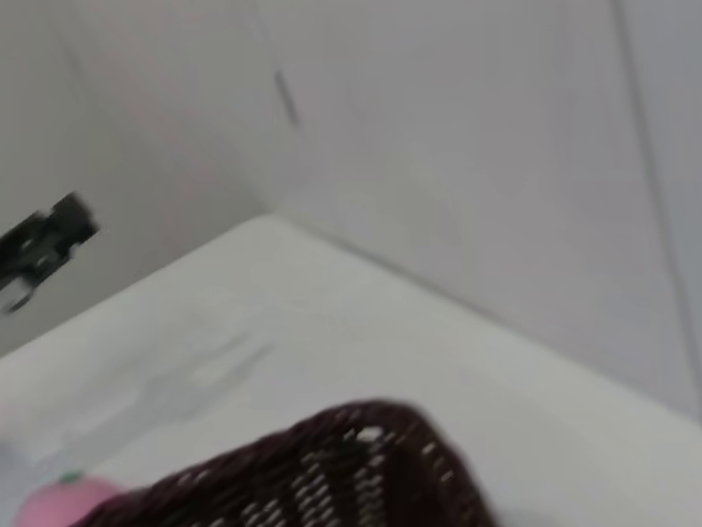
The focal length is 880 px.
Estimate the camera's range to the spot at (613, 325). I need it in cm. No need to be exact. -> ~47 cm
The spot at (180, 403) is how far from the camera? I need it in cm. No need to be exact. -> ~65 cm
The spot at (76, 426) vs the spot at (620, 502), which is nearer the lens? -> the spot at (620, 502)
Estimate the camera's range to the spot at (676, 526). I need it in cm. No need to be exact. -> ~39 cm
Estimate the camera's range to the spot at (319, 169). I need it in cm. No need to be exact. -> ~71 cm
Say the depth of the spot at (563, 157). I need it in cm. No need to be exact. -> ~42 cm
